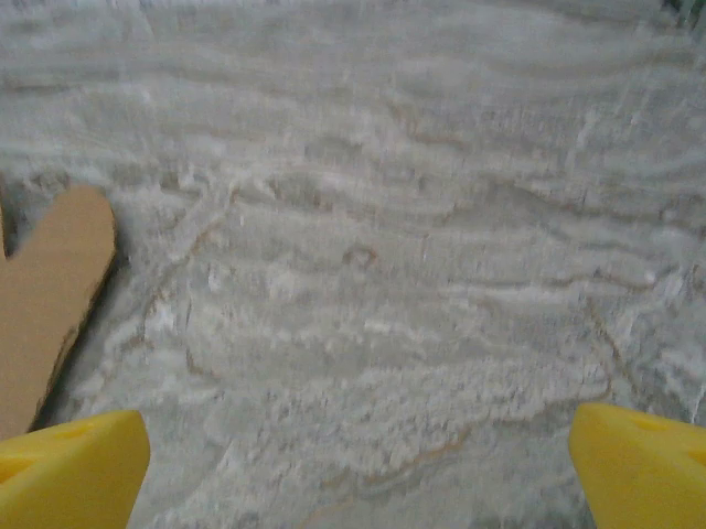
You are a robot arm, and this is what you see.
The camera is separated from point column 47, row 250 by 188 millimeters.
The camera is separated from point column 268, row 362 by 165 millimeters.
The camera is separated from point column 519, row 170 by 224 millimeters.
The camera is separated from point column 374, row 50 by 302 millimeters.
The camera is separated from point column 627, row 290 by 178 millimeters.
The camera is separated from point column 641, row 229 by 198 millimeters.
